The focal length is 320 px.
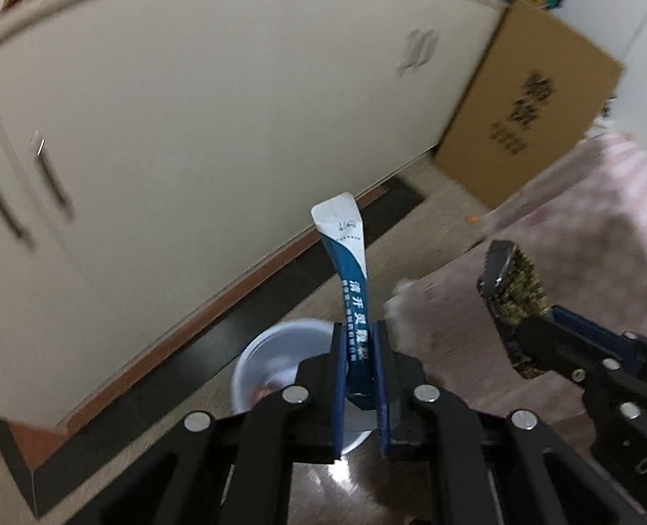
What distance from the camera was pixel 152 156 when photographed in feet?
1.152

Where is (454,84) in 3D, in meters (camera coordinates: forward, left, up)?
(0.870, -0.423, 0.595)

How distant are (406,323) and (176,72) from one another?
511 mm

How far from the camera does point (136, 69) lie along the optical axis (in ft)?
0.805

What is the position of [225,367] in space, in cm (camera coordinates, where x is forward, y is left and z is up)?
(72.6, 24.4, -25.8)

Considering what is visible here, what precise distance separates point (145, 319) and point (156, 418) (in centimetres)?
26.2

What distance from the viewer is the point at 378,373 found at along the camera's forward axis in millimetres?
90

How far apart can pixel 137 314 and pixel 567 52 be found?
136.6 cm

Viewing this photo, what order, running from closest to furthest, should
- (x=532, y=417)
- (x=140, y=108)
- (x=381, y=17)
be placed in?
(x=532, y=417) → (x=140, y=108) → (x=381, y=17)

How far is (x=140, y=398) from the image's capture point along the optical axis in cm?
63.9

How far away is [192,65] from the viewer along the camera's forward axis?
295 mm

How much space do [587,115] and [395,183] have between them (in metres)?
0.776

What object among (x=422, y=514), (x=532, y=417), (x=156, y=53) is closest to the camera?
(x=532, y=417)

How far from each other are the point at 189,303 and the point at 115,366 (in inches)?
9.59

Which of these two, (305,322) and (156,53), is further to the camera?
(305,322)

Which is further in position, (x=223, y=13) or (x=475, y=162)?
(x=475, y=162)

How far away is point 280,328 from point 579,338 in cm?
47.9

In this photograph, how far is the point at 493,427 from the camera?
0.065 m

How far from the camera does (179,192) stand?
436 mm

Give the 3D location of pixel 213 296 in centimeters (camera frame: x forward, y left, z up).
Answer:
(75.7, 27.6, -8.6)

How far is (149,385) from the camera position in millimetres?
662

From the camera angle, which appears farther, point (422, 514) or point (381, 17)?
point (422, 514)

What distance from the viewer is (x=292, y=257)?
36.11 inches
